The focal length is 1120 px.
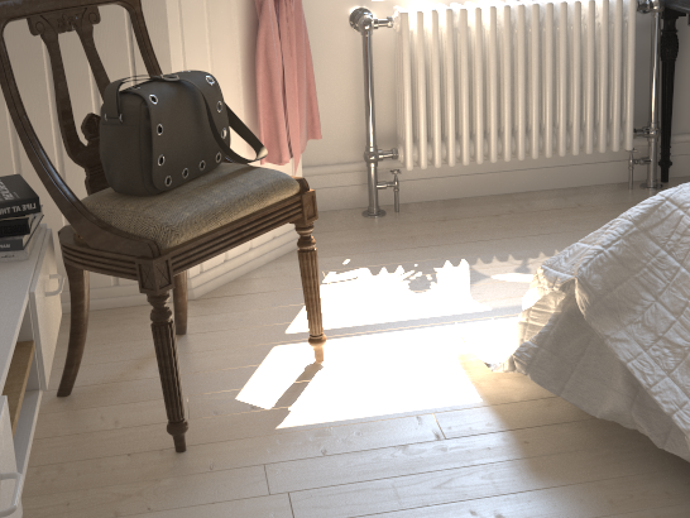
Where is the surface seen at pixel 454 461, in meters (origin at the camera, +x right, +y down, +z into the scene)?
(0.22, 0.40, 2.24)

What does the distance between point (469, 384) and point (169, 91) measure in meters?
0.93

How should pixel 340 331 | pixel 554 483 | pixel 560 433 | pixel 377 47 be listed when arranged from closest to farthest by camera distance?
pixel 554 483 → pixel 560 433 → pixel 340 331 → pixel 377 47

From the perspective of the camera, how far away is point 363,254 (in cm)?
335

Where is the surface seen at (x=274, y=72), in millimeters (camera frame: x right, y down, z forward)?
(-196, -520, 3087)

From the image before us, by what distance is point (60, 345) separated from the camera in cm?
285

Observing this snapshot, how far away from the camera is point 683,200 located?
2.16 meters

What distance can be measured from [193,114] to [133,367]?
668 millimetres

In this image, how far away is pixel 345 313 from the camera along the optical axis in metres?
2.94

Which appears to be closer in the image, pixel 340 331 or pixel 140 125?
pixel 140 125

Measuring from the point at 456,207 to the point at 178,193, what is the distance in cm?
155

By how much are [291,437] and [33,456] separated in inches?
20.6

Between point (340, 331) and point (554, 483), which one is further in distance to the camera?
point (340, 331)

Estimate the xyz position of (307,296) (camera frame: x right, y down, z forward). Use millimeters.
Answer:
(-86, 85, 2628)

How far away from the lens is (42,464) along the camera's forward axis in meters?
2.32

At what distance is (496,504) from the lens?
6.86 feet

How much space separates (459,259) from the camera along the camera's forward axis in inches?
129

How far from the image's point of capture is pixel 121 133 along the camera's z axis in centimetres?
229

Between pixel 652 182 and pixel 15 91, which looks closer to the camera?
pixel 15 91

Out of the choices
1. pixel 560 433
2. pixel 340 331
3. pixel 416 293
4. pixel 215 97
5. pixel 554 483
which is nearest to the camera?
pixel 554 483

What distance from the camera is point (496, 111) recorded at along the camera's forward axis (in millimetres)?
3578

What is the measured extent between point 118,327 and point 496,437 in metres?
1.10

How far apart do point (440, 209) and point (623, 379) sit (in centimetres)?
163
